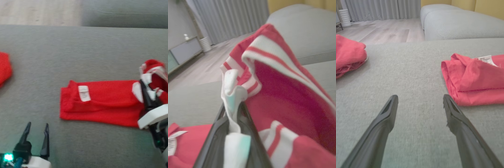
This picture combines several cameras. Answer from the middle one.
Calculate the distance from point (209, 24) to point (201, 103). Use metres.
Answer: Looks like 3.972 m.
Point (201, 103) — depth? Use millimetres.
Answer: The depth is 298 mm.
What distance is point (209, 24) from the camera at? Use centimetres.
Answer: 356.3 cm or so.
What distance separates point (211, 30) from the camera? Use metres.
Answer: Estimated at 3.651 m.
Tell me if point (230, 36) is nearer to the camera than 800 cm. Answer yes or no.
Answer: Yes.
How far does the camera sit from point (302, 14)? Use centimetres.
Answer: It's 103.3 cm away.
